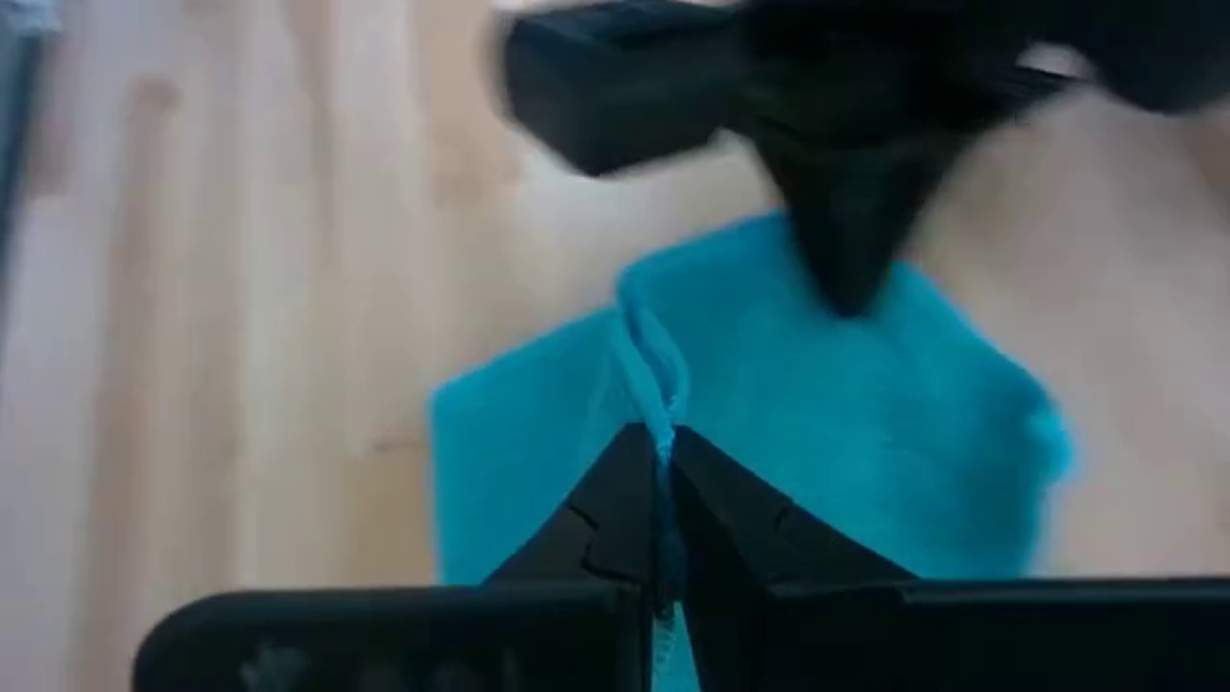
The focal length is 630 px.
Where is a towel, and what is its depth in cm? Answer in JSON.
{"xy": [877, 412], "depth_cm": 18.9}
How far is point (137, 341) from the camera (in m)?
0.282
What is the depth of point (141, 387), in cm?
27.2
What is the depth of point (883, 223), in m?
0.169
